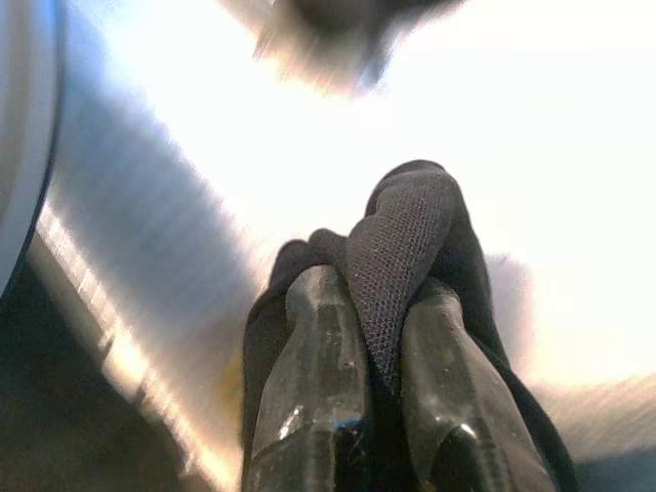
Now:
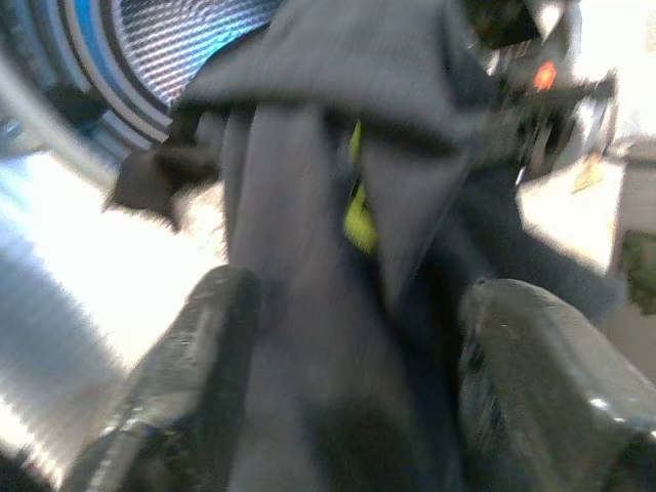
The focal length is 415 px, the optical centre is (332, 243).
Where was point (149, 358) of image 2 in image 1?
on the gripper
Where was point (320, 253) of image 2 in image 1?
moved
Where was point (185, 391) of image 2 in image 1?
on the gripper
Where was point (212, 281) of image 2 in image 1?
on the gripper
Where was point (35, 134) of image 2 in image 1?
out of view
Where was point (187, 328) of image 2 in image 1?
on the gripper
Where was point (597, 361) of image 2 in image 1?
on the gripper
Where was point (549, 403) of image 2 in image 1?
on the gripper
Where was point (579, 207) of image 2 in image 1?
out of view
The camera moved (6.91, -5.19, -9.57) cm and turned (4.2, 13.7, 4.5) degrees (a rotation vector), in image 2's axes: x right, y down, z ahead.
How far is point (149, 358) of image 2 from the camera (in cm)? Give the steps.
Match in image 1: it moves with the camera, so can't triangulate
Estimated depth ≈ 6.3 cm
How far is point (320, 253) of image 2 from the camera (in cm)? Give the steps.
Match in image 1: it moved, so can't triangulate
Estimated depth ≈ 10.6 cm
